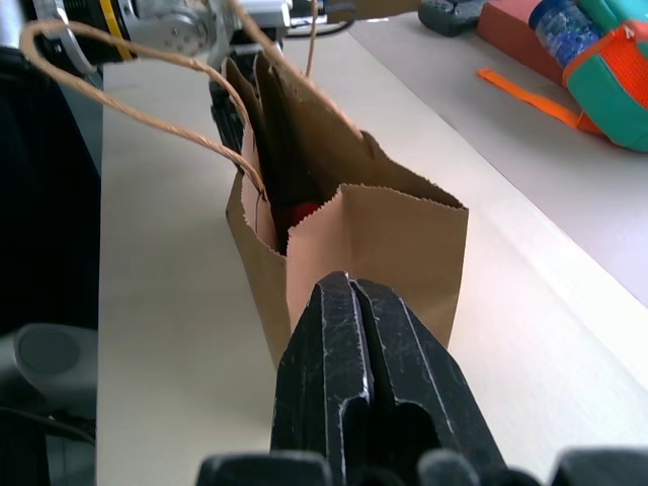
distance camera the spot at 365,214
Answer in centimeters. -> 16.6
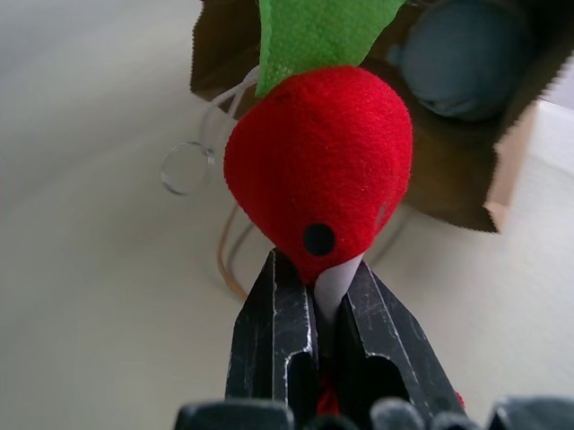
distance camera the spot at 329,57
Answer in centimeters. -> 6.7
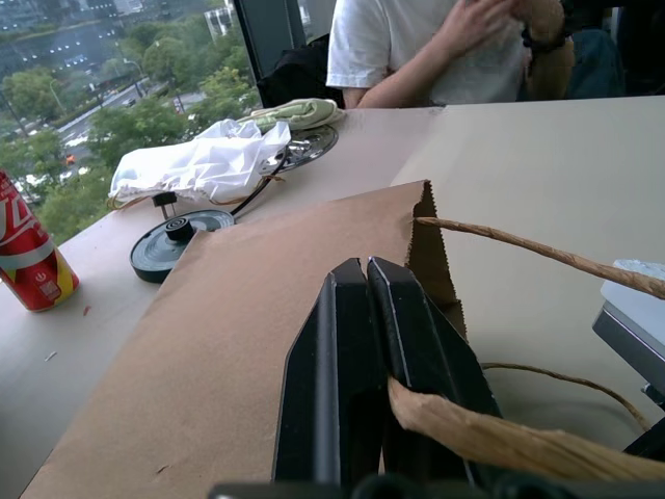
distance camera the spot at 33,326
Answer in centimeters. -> 40.1
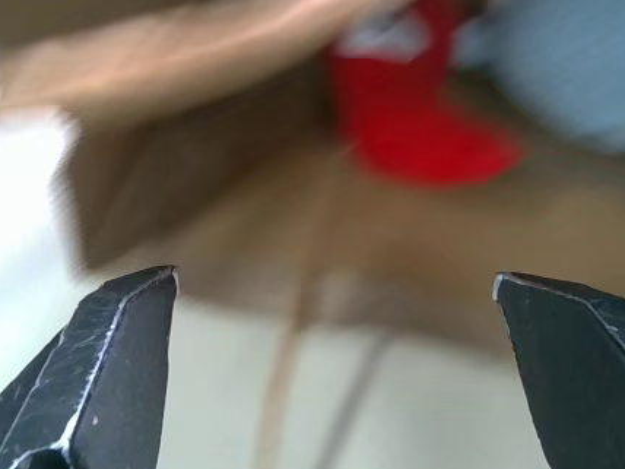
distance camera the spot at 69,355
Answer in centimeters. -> 6.6
